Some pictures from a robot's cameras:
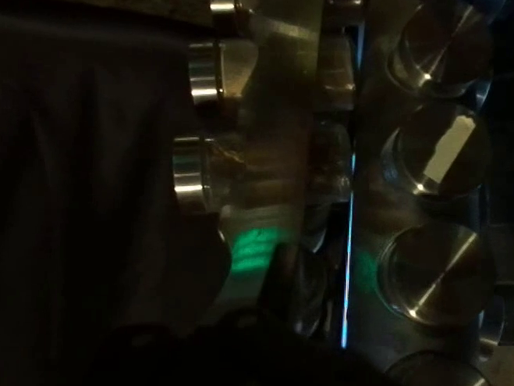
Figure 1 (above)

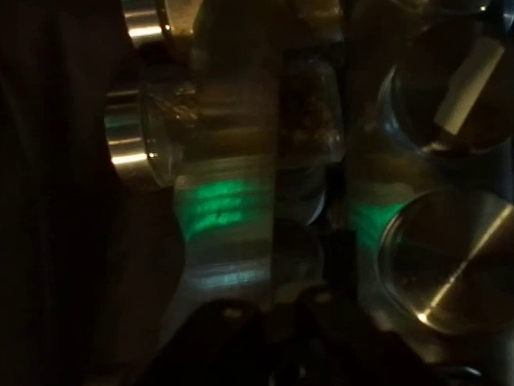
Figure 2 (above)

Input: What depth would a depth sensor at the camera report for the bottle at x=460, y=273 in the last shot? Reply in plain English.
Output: Roughly 6.7 in from the viewpoint.
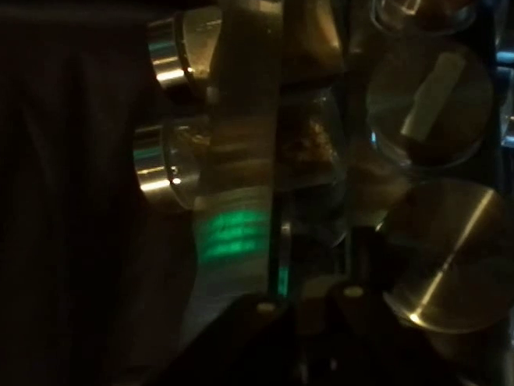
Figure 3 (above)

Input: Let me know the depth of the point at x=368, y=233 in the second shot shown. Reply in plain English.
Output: That's 8.1 in.
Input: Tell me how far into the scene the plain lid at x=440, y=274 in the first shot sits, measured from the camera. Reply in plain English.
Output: 9.0 in.
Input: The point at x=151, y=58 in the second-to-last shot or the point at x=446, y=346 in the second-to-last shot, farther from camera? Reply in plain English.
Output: I'd go with the point at x=151, y=58 in the second-to-last shot.
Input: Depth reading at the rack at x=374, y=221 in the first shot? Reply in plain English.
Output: It's roughly 10.7 in from the lens.
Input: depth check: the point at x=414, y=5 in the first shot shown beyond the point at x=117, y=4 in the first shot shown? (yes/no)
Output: no
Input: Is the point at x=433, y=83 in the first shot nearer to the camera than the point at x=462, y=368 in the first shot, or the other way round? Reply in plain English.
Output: The point at x=462, y=368 in the first shot is nearer.
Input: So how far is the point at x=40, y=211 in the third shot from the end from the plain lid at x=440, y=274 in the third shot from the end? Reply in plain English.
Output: 19.3 in or so.
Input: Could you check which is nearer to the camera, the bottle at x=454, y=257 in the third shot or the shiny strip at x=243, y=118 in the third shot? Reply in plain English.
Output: The bottle sits closer.
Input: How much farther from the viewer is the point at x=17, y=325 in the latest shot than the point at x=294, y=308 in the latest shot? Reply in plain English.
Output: 18.8 in farther.
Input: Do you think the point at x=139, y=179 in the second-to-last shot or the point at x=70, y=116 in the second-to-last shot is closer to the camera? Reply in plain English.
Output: Going with the point at x=139, y=179 in the second-to-last shot.
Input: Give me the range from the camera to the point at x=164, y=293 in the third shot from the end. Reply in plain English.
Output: About 21.0 in from the camera.
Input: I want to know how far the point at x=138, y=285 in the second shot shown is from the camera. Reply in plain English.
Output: The point at x=138, y=285 in the second shot shown sits about 19.2 in away.
